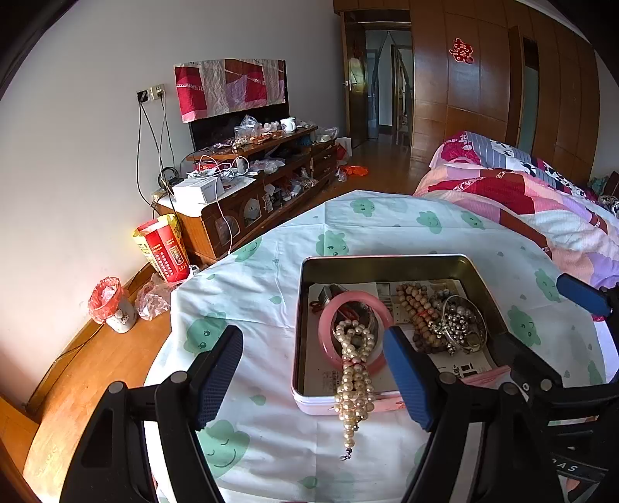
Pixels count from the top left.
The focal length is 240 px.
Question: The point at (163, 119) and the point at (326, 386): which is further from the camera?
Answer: point at (163, 119)

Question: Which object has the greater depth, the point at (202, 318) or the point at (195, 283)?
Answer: point at (195, 283)

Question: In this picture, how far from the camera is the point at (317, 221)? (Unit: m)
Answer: 0.369

